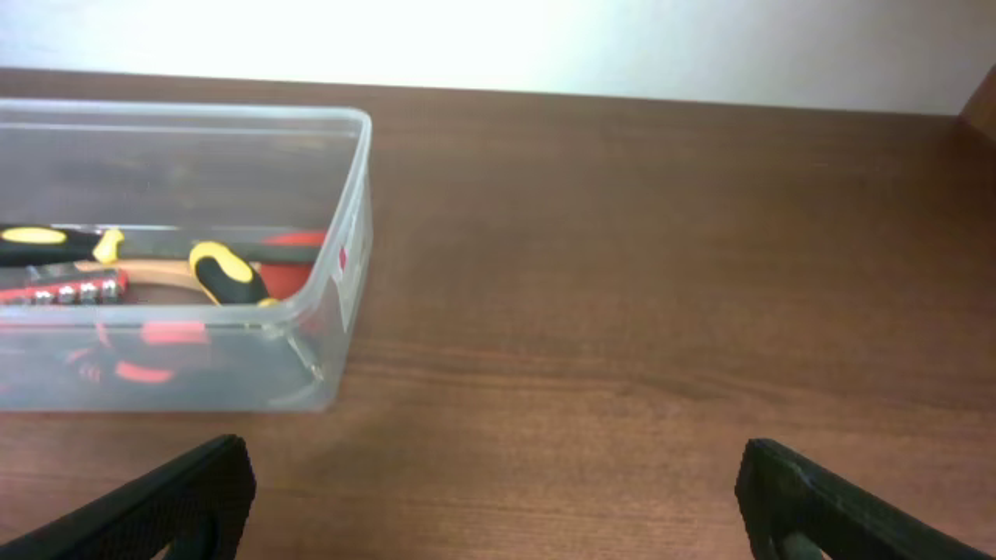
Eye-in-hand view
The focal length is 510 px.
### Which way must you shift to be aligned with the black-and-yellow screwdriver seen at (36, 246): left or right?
left

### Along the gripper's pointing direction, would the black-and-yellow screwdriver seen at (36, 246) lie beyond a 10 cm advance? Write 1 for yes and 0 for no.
1

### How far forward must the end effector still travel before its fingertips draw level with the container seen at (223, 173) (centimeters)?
28.2

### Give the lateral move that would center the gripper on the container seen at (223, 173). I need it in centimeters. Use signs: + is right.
-19.4

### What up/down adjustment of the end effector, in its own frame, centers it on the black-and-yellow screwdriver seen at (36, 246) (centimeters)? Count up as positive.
-4.6

